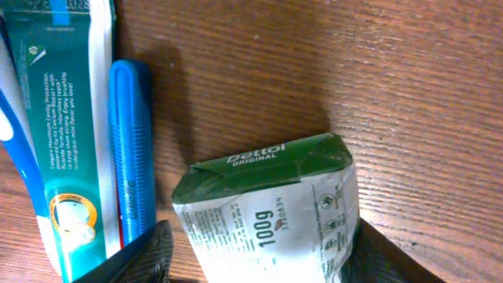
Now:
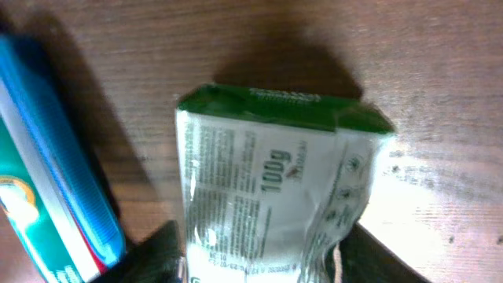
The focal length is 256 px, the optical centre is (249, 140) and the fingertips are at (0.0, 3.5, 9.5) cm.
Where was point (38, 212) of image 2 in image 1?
[93, 235]
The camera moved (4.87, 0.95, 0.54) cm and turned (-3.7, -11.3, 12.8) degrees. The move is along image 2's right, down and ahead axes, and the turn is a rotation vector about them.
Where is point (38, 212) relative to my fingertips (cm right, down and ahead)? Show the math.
Match in image 1: (93, 235)
Lens distortion: small
Without the rotation = (93, 235) rotated by (3.7, 11.3, -12.8) degrees = (178, 233)
Disparity in x = 178 - 38 = 140 px
Pixels from centre = 178 - 249 = -71 px
Depth = (focal length * move right - pixels from centre * move ahead) / disparity = (256 * 4.87 - (-71) * 0.54) / 140 = (1246.72 - (-38.34)) / 140 = 1285.06 / 140 = 9.2 cm
Right of the camera = (x - centre x) * depth / focal length = (38 - 249) * 9.2 / 256 = -7.6 cm
Down from the camera = (y - centre y) * depth / focal length = (212 - 140) * 9.2 / 256 = 2.6 cm
Offset = (right, down, depth) - fingertips = (-7.6, 2.6, 9.2) - (0.0, 3.5, 9.5) = (-7.6, -0.9, -0.3) cm
Between the fingers? no
